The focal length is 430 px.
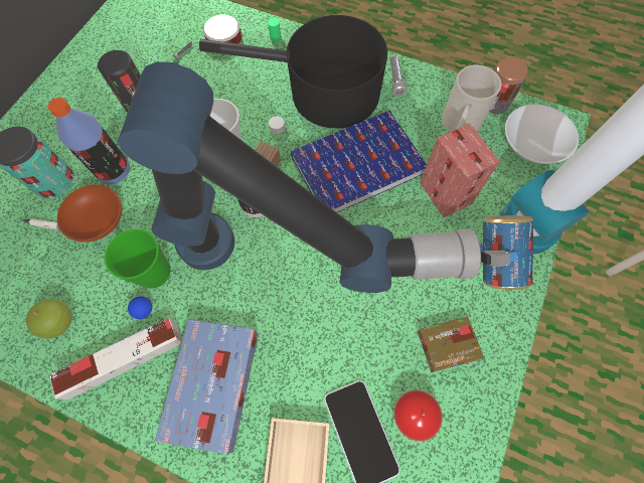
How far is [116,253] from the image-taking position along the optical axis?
725 millimetres

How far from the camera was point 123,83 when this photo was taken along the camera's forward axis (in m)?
0.84

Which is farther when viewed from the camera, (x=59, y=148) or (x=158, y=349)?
(x=59, y=148)

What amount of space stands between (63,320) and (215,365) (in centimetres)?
27.5

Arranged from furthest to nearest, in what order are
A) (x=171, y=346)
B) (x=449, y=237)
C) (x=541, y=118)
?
(x=541, y=118) → (x=171, y=346) → (x=449, y=237)

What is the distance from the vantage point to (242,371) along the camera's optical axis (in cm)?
67.6

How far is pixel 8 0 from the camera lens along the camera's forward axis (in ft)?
2.81

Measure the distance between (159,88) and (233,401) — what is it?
46.4cm

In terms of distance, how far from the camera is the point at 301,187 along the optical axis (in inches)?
22.10

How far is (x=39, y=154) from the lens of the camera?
2.500 ft

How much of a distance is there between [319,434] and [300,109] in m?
0.63

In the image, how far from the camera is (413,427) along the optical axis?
0.63 metres

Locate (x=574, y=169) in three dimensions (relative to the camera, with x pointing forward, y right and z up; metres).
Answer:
(0.622, 0.368, 0.105)

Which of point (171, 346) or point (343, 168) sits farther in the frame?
point (343, 168)

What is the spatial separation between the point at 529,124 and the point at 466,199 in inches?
10.37

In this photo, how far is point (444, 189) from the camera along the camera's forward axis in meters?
0.77

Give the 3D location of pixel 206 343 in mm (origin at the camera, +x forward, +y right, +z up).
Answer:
(694, -187, -166)
